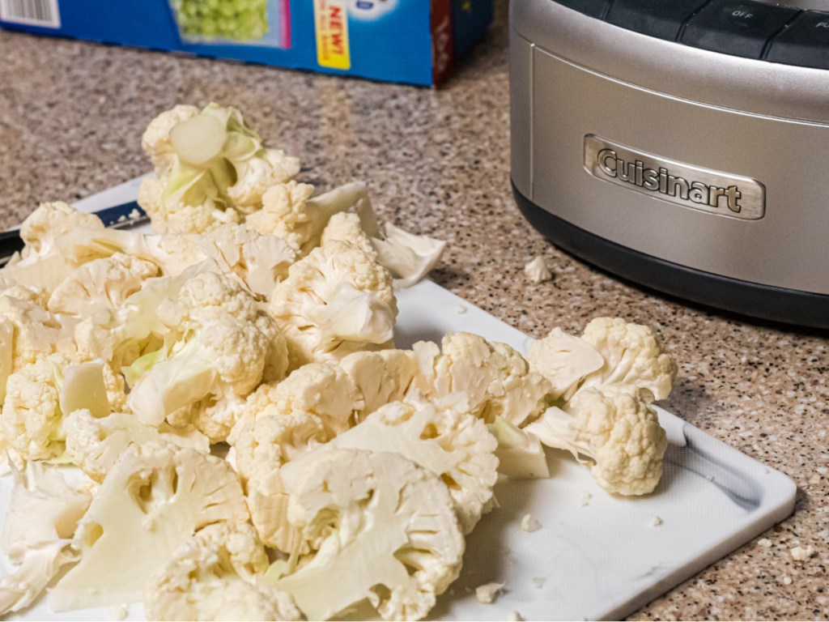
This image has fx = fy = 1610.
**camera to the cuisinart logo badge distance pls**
621 millimeters

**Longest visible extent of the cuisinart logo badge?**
72 millimeters

